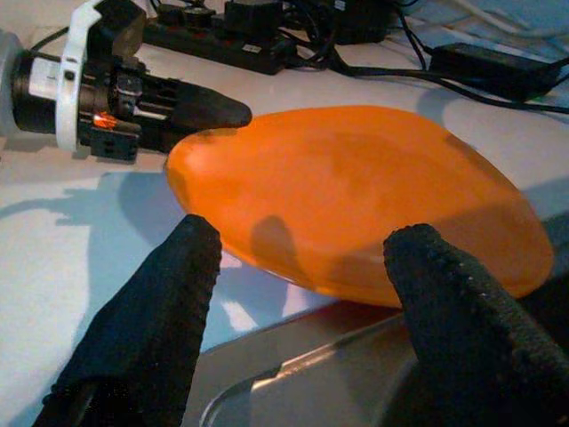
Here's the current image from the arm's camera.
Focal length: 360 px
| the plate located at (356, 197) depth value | 21.9 cm |
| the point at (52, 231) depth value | 20.8 cm |
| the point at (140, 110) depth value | 22.0 cm |
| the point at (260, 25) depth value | 42.9 cm |
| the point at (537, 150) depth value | 31.3 cm |
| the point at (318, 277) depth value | 17.2 cm |
